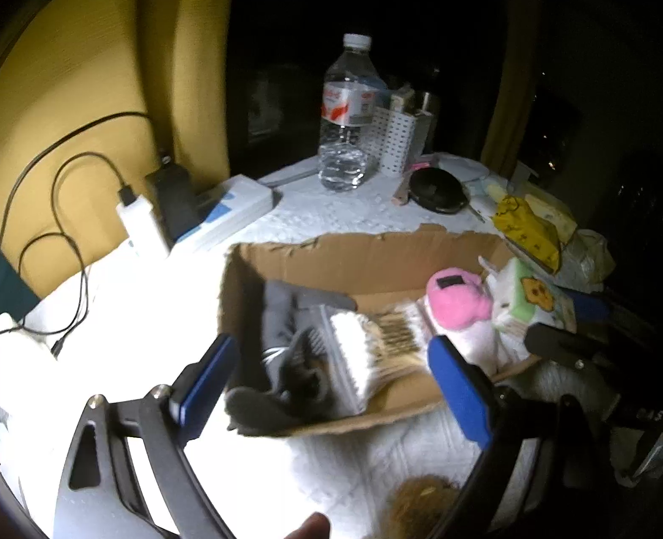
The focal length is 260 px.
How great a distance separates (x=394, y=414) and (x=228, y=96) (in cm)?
37.6

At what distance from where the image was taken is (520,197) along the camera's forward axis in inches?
13.45

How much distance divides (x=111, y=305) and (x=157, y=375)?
0.327ft

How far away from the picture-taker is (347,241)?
0.19 meters

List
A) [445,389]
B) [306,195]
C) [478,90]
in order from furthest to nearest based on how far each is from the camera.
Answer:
1. [478,90]
2. [306,195]
3. [445,389]

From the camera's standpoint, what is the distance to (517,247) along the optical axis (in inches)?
13.07

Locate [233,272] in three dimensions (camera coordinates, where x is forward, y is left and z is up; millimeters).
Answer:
(170, 68, -2)

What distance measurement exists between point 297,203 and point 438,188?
19.5cm

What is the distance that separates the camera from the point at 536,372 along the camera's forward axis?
0.647ft

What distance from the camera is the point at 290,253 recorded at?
0.621ft

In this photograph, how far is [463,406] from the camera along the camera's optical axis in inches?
2.91

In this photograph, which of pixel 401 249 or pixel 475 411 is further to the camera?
pixel 401 249

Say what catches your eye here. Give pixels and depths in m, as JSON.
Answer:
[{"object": "box", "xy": [375, 266], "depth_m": 0.217}]

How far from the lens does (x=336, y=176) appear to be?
0.34 meters

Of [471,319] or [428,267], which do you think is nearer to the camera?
[471,319]

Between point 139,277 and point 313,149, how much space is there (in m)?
0.38

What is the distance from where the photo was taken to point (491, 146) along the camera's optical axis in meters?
0.63

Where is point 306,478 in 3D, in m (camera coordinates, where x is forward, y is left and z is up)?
(0.132, 0.017, -0.141)
